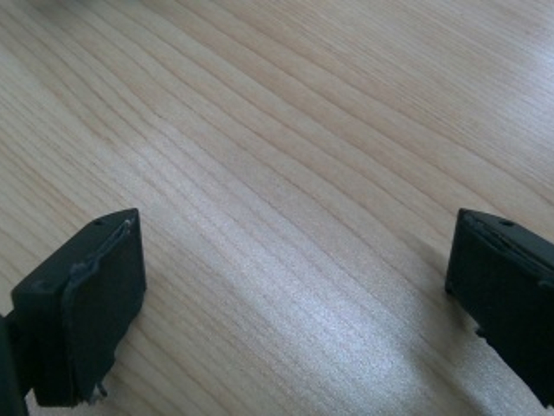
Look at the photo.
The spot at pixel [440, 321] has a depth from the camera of 3.9 inches.
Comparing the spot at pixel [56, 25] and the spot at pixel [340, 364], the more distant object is the spot at pixel [56, 25].
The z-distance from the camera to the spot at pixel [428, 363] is 3.7 inches.
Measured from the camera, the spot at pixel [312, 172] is 4.7 inches away.
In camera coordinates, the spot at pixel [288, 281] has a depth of 4.1 inches.
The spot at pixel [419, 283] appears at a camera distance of 4.1 inches.
